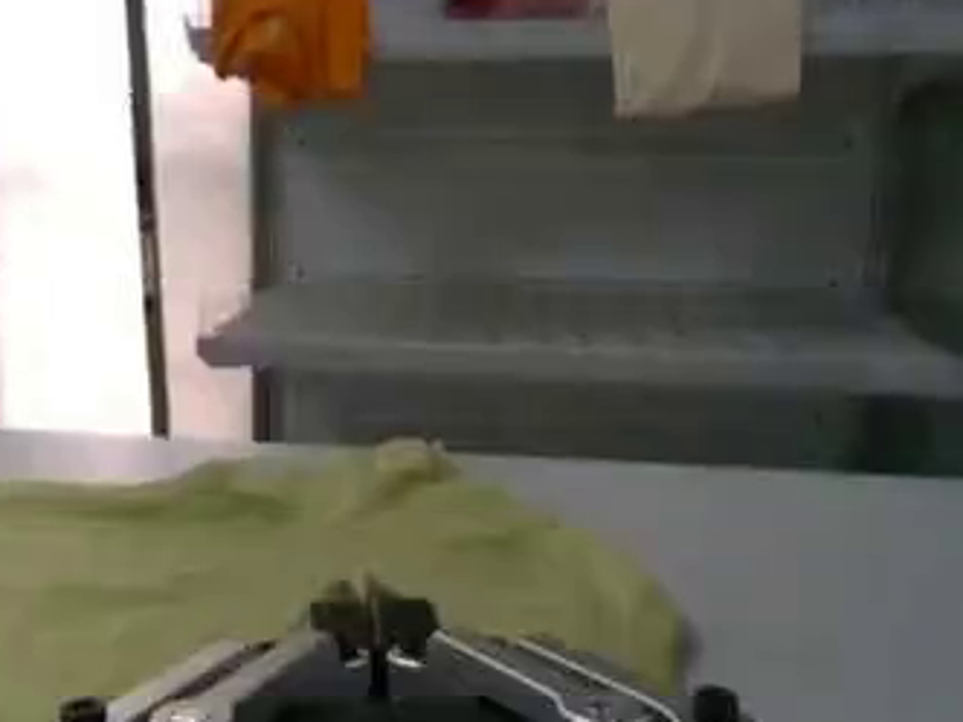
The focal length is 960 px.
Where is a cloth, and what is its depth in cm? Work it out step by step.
Position in the image: (703, 15)
Opposite edges: (610, 40), (801, 29)
Size in pixels = sqrt((801 - 610)**2 + (40 - 29)**2) = 191 px
Real size ~ 19.3 cm
Distance = focal length * real size / size in pixels = 960 * 19.3 / 191 = 97.0 cm
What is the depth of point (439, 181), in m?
1.451
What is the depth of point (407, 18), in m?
1.108
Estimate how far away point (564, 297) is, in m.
1.368
